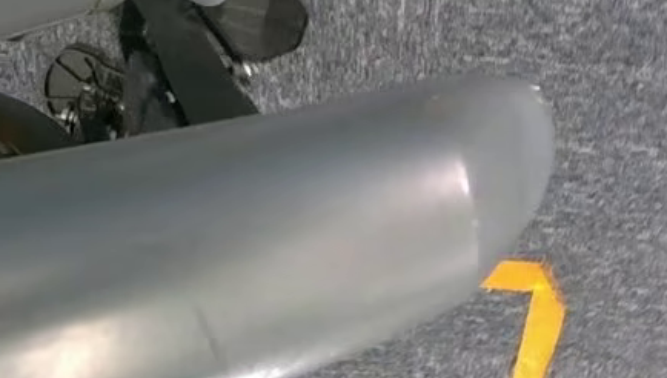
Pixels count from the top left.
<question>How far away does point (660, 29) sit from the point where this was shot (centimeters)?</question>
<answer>Looks like 58.8 centimeters.</answer>
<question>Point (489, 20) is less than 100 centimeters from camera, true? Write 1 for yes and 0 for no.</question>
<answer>1</answer>
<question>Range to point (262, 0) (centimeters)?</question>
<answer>Close to 59.8 centimeters.</answer>
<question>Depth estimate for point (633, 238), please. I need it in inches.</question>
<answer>Its depth is about 28.0 inches.</answer>
